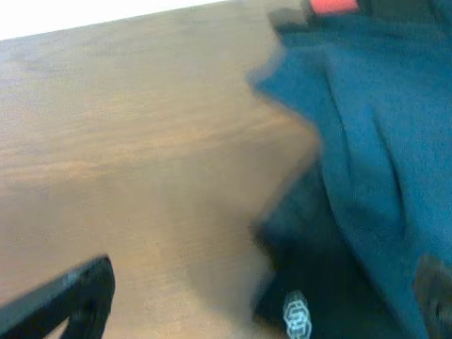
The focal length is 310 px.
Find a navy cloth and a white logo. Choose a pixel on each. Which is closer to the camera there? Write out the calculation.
Navy cloth: at (435, 161), depth ≈ 24.6 cm
White logo: at (295, 315), depth ≈ 21.3 cm
Depths: 21.3 < 24.6
Closer to the camera: white logo
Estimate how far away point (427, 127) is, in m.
0.267
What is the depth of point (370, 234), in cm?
22.6
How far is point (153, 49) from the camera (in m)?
0.448
